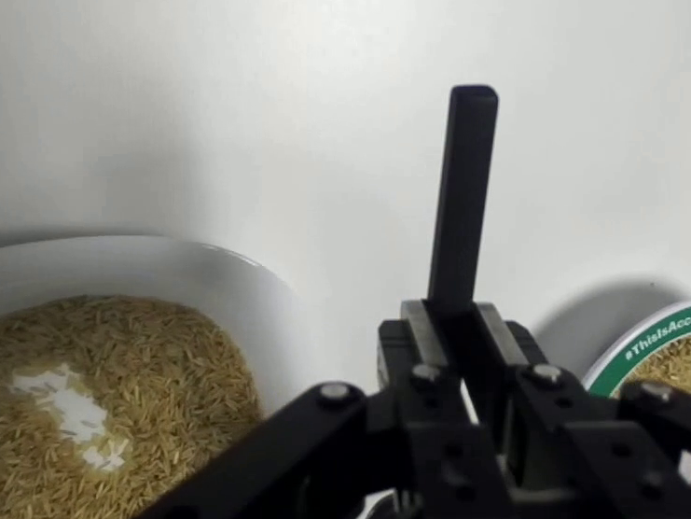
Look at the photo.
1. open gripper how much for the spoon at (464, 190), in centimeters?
1.1
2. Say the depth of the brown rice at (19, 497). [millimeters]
289
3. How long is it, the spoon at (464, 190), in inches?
2.2
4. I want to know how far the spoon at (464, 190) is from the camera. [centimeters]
15.9
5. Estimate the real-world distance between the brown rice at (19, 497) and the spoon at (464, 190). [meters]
0.240
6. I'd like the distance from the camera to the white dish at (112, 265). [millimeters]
276
